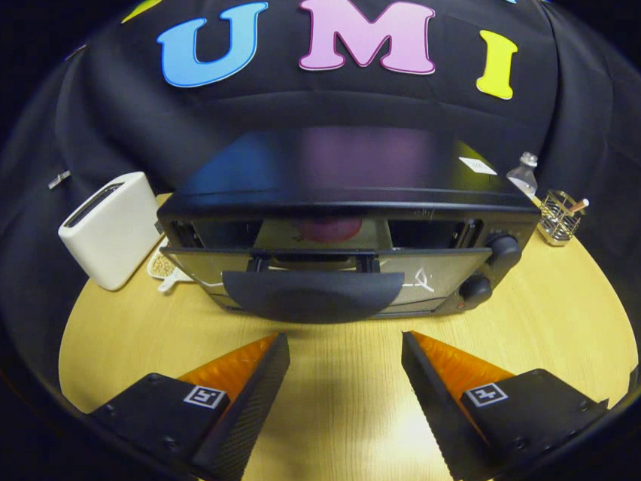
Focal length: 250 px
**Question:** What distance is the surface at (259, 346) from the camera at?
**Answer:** about 12.7 centimeters

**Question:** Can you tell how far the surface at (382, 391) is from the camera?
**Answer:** about 18.8 centimeters

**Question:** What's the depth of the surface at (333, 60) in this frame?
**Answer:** about 46.4 centimeters

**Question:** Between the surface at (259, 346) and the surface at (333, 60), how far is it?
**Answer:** about 68.6 centimeters

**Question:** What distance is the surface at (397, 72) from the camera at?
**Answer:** about 48.0 centimeters

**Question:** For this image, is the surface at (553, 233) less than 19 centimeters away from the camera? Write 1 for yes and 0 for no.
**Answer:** 0

